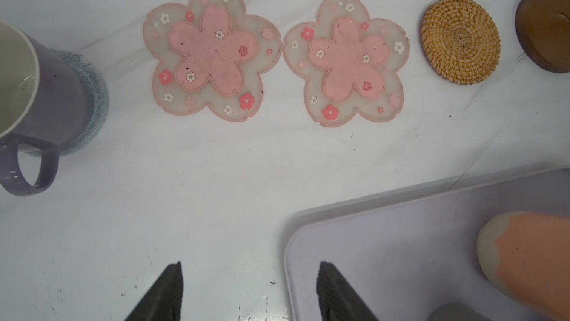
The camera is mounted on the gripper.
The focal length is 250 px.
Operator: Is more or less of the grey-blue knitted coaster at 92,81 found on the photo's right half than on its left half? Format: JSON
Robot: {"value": "less"}
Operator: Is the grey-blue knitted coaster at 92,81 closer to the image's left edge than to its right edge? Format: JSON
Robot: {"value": "yes"}
